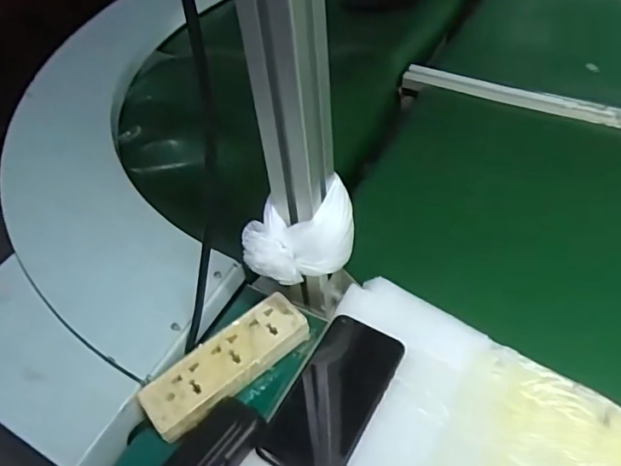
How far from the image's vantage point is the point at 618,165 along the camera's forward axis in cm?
72.3

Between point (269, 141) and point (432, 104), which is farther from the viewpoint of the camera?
point (432, 104)

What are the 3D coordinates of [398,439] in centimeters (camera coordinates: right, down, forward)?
(7.6, 17.7, 44.1)

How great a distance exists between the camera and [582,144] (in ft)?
2.417

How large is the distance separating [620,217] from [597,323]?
0.154m

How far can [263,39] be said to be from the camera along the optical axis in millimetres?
315

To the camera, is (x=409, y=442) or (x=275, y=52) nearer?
(x=275, y=52)

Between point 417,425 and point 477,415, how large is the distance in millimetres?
54

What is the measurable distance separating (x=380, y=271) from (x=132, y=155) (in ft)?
1.361

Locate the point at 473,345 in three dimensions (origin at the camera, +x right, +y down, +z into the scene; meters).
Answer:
(0.158, 0.108, 0.498)

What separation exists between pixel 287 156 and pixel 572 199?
54.1cm

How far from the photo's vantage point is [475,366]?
18.97 inches

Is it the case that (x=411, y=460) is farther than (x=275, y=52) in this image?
Yes

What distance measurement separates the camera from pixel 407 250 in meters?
0.792

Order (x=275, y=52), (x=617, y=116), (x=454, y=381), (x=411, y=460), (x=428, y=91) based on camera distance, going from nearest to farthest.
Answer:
1. (x=275, y=52)
2. (x=411, y=460)
3. (x=454, y=381)
4. (x=617, y=116)
5. (x=428, y=91)

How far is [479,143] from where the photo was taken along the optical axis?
773 millimetres

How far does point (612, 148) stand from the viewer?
0.722 meters

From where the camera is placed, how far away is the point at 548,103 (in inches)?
29.88

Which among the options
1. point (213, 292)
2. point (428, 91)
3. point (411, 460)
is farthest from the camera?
point (428, 91)

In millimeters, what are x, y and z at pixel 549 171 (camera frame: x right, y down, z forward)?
(351, -90, 758)

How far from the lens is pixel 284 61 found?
1.046ft

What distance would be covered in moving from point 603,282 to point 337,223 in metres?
0.503

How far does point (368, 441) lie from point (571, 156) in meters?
0.531
